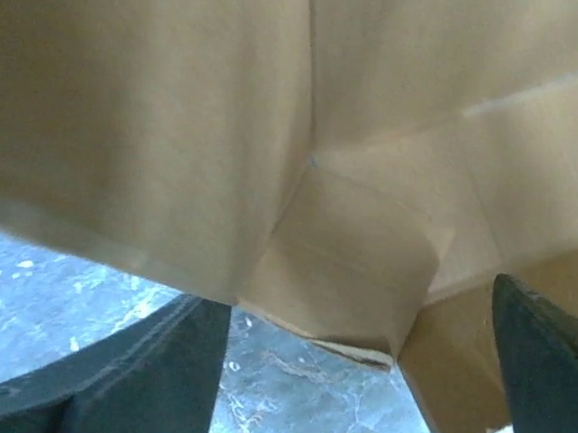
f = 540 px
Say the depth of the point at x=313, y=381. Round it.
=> ~19 cm.
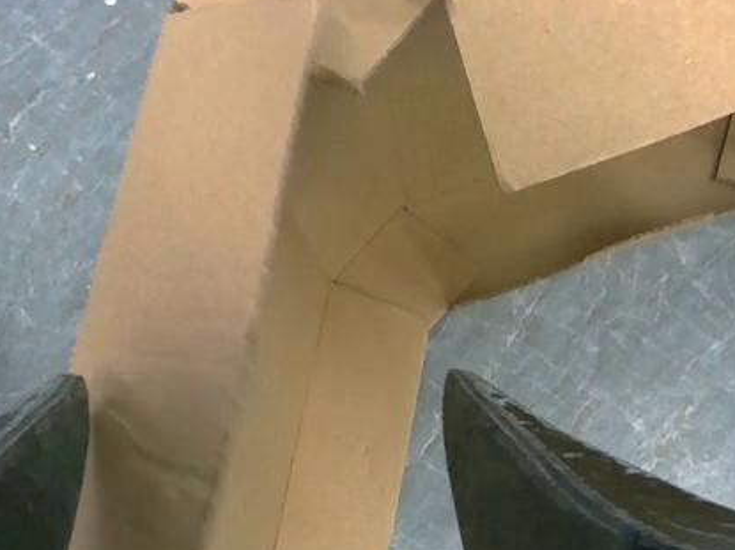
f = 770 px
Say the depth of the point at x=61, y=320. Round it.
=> ~44 cm.
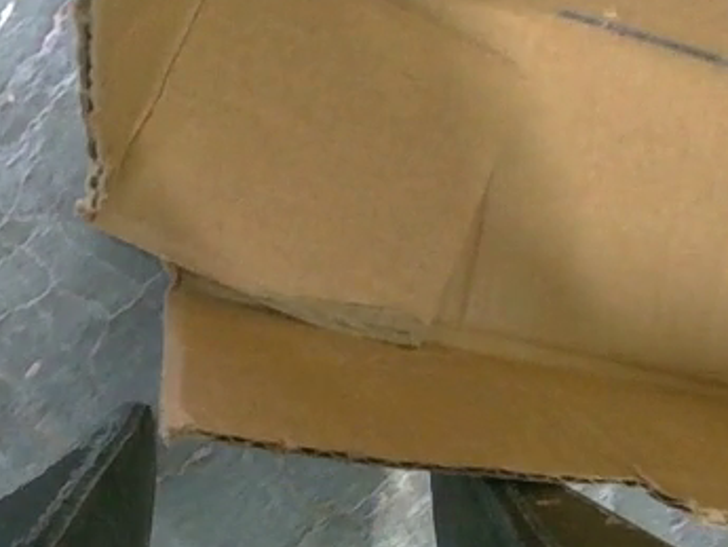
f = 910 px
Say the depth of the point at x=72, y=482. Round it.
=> ~10 cm.
